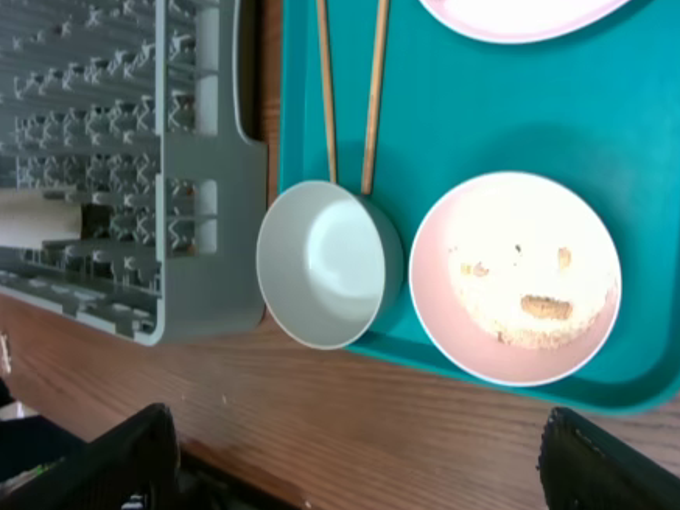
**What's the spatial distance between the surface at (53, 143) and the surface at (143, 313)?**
Estimated: 31.0 centimeters.

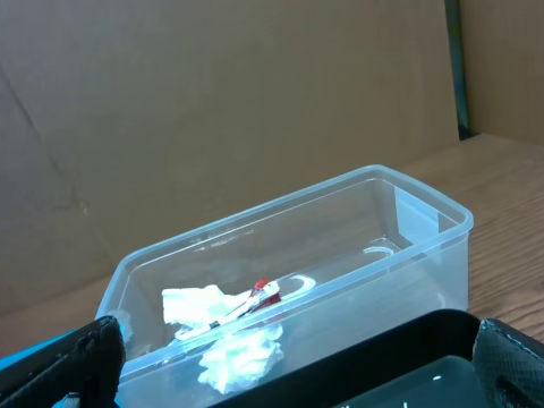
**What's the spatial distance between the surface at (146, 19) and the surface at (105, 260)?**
Estimated: 37.3 centimeters.

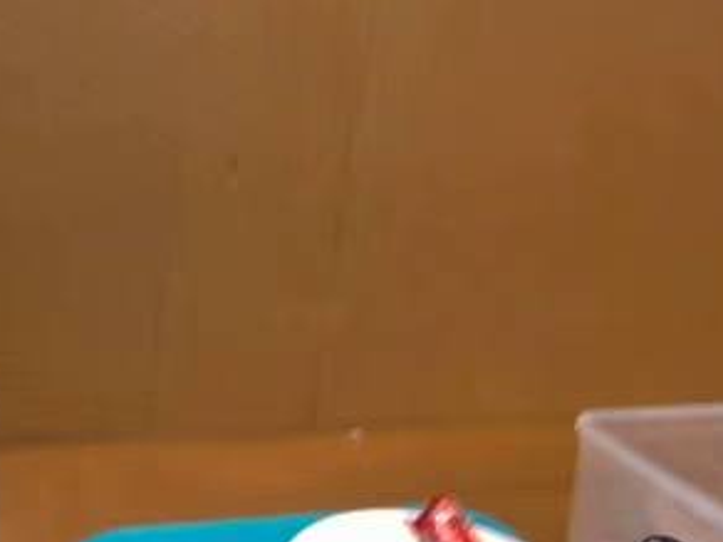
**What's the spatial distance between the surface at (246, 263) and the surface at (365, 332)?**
Estimated: 13.2 centimeters.

